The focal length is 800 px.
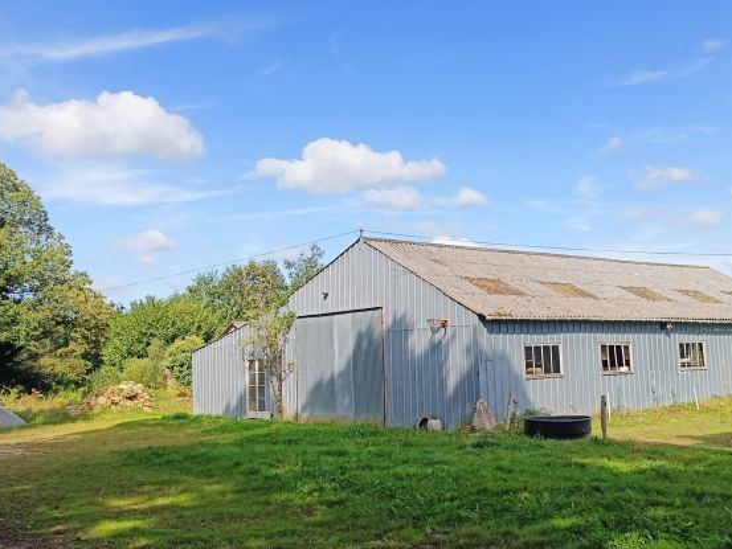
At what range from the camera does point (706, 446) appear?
15.3 m

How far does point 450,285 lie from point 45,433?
1356 cm

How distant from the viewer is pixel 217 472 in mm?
13015

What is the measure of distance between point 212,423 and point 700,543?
750 inches

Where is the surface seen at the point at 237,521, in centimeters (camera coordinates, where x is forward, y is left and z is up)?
(951, 152, -293)

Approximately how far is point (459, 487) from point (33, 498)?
6.41m

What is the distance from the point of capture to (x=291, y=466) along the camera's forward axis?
1254 cm

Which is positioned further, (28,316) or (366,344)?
(28,316)

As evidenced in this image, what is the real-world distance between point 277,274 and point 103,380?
75.9 ft

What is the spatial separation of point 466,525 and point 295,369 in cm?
1961

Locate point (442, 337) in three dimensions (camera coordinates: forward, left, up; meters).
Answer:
(22.52, -2.18, -1.80)

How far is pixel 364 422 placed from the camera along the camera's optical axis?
81.0ft

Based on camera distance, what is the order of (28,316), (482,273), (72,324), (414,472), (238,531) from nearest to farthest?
(238,531)
(414,472)
(482,273)
(28,316)
(72,324)

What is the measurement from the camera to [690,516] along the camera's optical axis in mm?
7990

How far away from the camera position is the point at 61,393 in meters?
39.7

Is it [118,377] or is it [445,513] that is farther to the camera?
[118,377]

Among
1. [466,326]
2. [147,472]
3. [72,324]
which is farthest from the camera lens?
[72,324]

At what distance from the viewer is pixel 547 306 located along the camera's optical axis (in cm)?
2414

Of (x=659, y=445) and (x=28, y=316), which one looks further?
(x=28, y=316)

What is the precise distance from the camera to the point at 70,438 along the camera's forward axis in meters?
22.8

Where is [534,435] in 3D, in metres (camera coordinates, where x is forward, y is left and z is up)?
(16.49, -3.50, -3.36)

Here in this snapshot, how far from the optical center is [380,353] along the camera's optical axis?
2459 centimetres

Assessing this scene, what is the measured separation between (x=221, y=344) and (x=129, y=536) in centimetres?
2135
